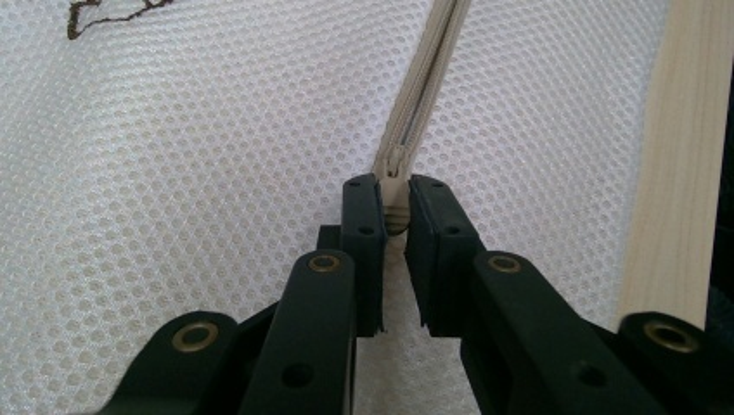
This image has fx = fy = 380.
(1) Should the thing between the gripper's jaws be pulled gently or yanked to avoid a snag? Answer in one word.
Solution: Gently
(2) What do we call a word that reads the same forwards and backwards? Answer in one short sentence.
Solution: It is called a palindrome.
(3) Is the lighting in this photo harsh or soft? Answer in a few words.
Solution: Soft and fairly dim
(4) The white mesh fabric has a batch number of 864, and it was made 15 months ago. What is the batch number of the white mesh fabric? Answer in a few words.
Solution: Batch number 864
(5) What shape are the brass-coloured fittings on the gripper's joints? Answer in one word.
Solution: Round
(6) Please tell me whether pixel (530, 322) or pixel (431, 30) is farther from the camera.
Solution: Pixel (431, 30).
(7) Pixel (298, 291) — depth? Roughly is fine.
Solution: About 6 centimeters.
(8) the depth at the zipper at (424, 82)? Roughly is fine.
Solution: Its depth is about 13 centimeters.
